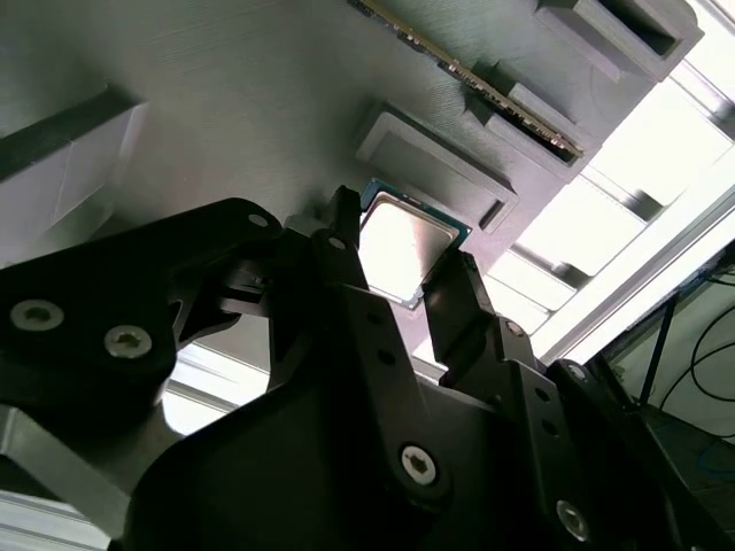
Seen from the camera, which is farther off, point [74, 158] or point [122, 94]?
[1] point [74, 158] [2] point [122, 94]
[2]
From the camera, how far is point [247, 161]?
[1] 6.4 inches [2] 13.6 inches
[1]
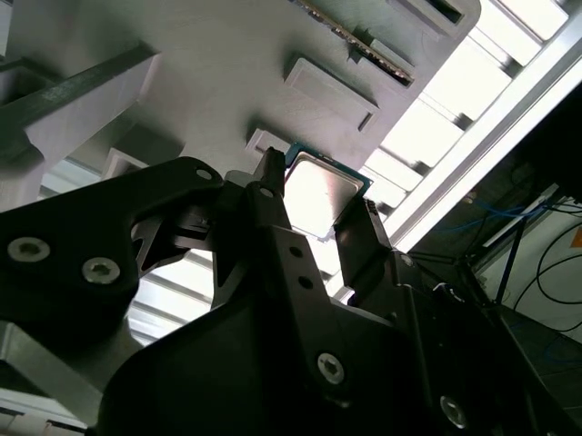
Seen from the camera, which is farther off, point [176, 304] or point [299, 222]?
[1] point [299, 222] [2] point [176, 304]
[2]
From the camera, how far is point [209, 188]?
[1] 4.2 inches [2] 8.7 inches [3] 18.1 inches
[1]
